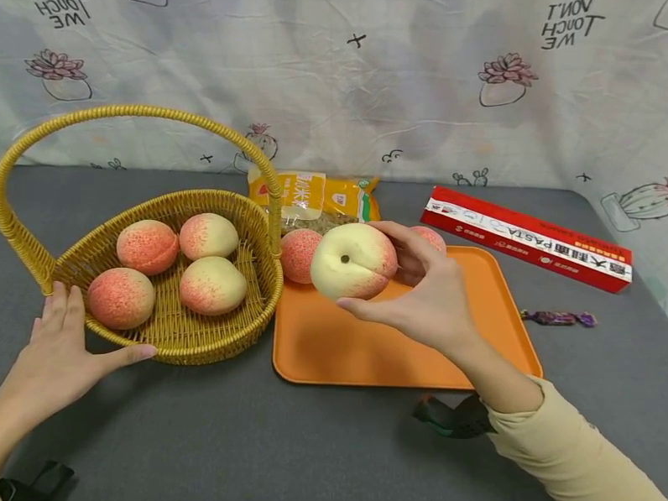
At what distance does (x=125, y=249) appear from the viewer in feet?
1.461

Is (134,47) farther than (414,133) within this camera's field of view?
No

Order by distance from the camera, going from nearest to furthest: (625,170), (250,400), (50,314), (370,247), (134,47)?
(370,247) < (50,314) < (250,400) < (134,47) < (625,170)

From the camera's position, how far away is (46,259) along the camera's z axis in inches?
14.97

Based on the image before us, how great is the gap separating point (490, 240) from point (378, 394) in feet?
0.995

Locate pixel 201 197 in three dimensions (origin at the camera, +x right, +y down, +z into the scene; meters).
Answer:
(-0.182, -0.080, 0.518)

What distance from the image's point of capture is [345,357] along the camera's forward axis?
0.467 m

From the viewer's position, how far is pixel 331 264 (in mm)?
319

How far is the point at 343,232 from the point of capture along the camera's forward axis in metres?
0.327

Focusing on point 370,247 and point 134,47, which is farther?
point 134,47

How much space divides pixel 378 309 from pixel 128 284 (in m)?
0.279

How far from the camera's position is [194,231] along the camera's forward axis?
468 millimetres

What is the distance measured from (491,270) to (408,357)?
191 mm

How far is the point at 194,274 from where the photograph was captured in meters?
0.433

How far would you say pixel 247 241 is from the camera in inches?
21.45

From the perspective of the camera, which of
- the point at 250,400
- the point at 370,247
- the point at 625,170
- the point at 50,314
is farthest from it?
the point at 625,170

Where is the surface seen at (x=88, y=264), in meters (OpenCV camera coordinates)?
(-0.303, 0.020, 0.455)

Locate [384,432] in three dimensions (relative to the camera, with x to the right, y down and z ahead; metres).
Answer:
(0.051, 0.208, 0.426)

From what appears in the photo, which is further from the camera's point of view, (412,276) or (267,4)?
(267,4)

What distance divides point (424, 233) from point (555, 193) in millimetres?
345

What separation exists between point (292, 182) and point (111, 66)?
1.025ft

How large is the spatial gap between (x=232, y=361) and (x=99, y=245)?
0.229 meters

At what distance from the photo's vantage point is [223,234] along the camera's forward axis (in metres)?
0.488
